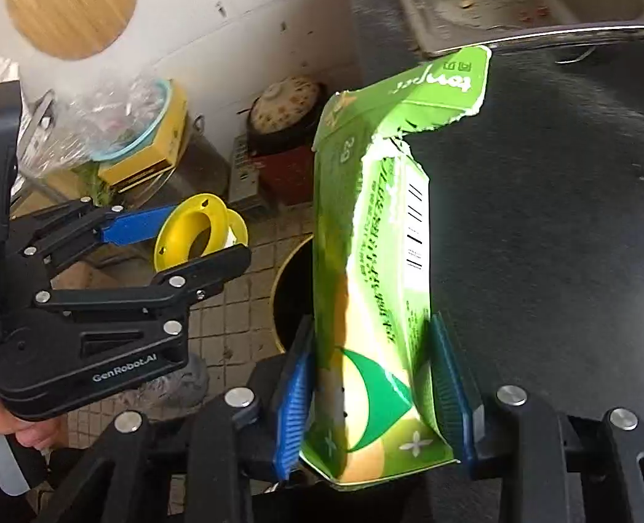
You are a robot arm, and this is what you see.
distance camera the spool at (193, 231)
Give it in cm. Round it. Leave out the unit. 21
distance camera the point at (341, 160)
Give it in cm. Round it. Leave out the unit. 11
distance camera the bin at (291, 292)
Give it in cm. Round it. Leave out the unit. 65
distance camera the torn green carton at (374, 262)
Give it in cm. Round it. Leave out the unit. 10
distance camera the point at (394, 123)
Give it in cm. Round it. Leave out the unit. 10
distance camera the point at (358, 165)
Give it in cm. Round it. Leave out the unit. 10
